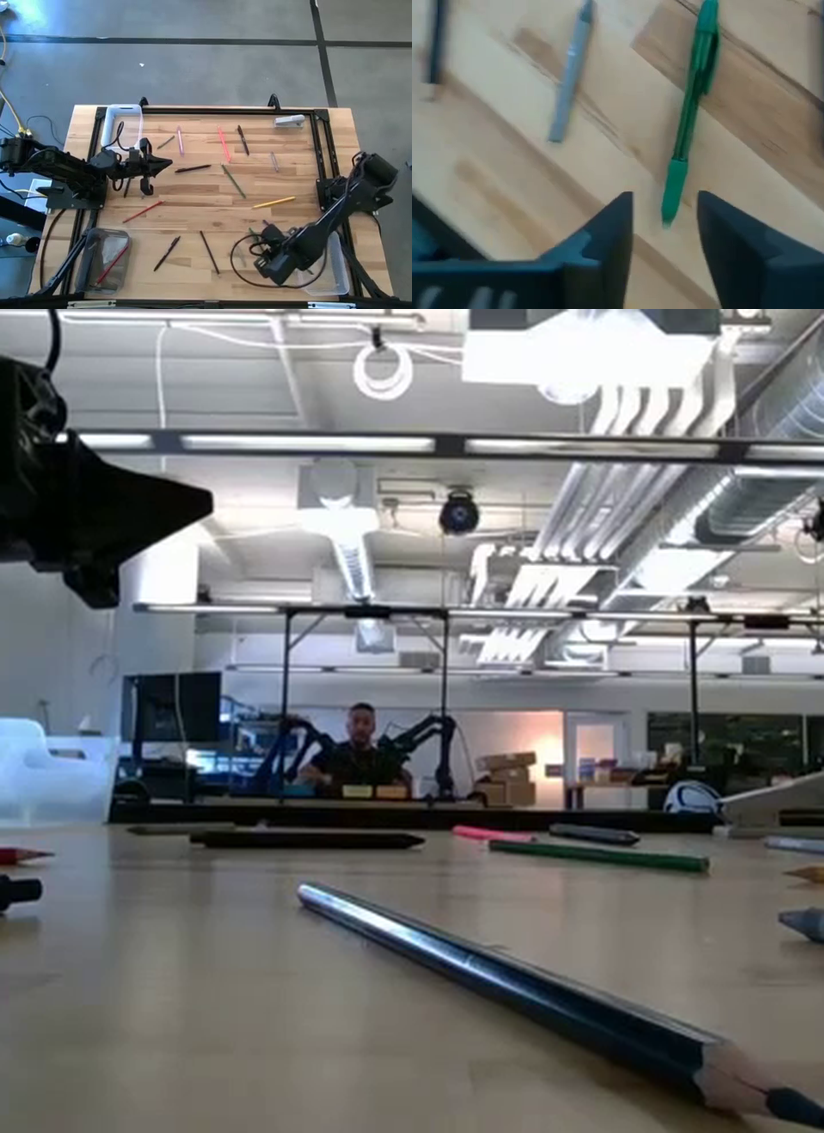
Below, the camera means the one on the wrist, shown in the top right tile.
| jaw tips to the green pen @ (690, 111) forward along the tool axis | 6.2 cm |
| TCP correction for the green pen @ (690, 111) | Right: 1.7 cm, up: 2.3 cm |
